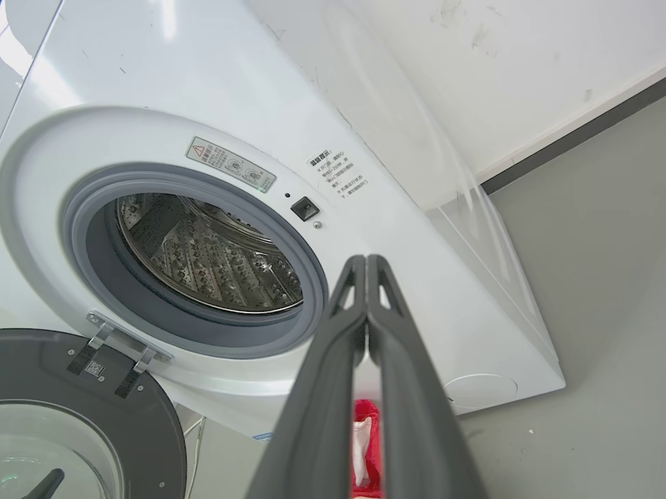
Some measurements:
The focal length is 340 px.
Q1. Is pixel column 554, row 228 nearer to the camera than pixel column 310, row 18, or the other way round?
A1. Pixel column 310, row 18.

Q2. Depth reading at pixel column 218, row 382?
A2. 623 mm.

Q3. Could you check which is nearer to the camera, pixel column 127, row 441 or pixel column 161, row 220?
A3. Pixel column 127, row 441.

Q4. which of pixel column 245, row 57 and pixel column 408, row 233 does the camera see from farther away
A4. Pixel column 408, row 233.

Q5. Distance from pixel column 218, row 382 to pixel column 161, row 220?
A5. 318 mm.

